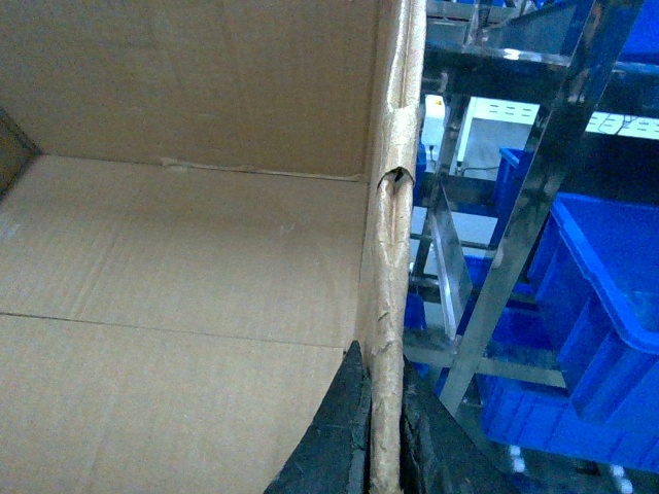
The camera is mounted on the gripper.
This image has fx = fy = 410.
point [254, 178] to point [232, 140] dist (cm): 3.7
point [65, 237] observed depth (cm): 30.4
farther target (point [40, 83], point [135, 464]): point [40, 83]
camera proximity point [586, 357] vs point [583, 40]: point [583, 40]
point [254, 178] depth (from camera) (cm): 33.5
